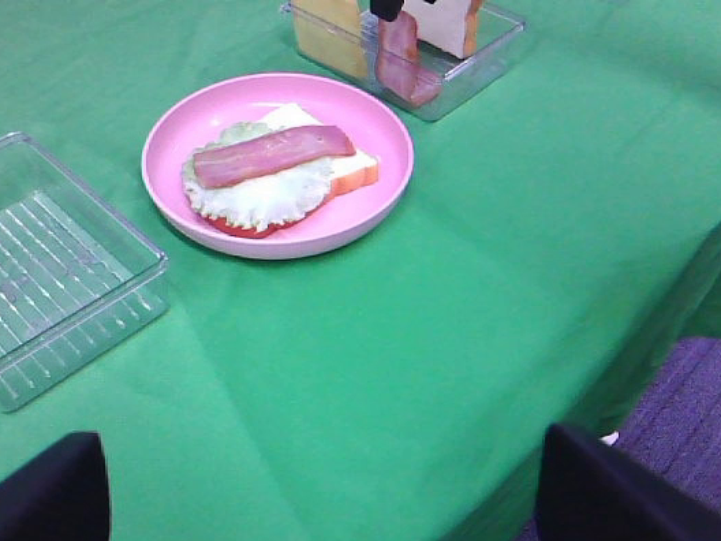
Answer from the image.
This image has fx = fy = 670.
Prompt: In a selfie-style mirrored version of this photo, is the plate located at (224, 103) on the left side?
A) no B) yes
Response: A) no

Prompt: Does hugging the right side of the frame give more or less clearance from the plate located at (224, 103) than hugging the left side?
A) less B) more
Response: B) more

